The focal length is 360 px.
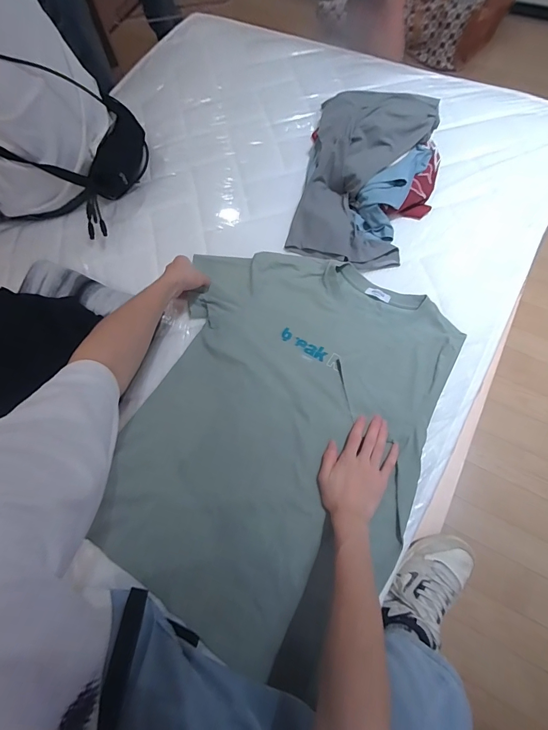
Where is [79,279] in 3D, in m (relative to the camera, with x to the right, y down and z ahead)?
(-0.366, -0.161, 0.672)

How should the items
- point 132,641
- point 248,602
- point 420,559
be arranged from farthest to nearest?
1. point 420,559
2. point 248,602
3. point 132,641

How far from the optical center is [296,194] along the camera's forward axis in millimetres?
777

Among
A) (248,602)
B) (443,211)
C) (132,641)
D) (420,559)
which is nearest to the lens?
(132,641)

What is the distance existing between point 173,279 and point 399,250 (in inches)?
17.31

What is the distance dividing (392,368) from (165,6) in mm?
1619

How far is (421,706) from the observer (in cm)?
40.1

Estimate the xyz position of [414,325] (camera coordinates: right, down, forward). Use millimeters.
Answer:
(247, -69, 626)

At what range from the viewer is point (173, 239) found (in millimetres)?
744

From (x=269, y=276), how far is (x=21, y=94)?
1.754 ft

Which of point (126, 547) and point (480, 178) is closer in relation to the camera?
point (126, 547)

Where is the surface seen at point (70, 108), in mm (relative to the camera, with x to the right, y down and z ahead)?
(-393, -497, 691)

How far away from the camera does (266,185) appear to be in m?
0.799

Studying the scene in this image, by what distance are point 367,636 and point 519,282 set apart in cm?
63.6

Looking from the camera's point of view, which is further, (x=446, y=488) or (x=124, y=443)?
(x=446, y=488)

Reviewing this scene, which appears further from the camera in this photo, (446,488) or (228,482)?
(446,488)

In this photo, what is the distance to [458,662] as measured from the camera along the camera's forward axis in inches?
32.61

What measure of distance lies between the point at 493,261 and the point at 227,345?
1.704 feet

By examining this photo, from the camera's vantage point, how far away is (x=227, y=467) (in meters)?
0.577

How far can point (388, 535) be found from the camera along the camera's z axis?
0.521 meters

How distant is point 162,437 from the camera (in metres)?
0.584

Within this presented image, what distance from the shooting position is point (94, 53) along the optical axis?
120.6cm

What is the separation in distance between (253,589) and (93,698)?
248 millimetres
